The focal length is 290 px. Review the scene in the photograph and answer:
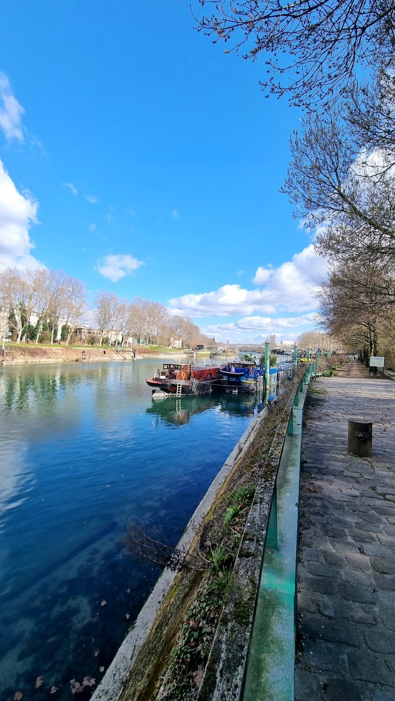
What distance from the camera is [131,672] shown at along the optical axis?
2.88m

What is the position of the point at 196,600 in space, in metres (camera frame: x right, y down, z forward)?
(-0.01, 2.27, 2.66)

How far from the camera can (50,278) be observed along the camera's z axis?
182ft

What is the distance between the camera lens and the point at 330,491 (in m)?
3.97

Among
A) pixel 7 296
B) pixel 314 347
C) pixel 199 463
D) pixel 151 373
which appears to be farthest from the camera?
pixel 314 347

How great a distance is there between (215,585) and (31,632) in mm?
3523

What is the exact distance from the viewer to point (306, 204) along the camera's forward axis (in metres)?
8.59

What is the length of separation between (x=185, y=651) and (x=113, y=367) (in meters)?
48.1

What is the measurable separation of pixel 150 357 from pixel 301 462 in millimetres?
74646

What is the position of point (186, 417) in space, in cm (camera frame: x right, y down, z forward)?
(-73, 425, 1861)

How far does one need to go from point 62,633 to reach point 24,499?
15.3 ft

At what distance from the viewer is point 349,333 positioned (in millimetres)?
29297

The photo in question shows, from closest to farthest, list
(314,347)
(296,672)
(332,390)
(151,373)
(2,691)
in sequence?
(296,672) < (2,691) < (332,390) < (151,373) < (314,347)

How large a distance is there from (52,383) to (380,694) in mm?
29732

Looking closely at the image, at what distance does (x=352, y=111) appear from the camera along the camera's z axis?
20.4 ft

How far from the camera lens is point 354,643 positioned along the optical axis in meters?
1.91

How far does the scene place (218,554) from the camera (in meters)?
3.01

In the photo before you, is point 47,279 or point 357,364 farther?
point 47,279

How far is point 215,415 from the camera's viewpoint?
19.8 meters

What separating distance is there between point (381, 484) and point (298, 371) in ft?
31.1

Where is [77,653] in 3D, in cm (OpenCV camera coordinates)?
(-157, 397, 385)

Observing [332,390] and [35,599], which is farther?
[332,390]

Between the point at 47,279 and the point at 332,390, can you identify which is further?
the point at 47,279
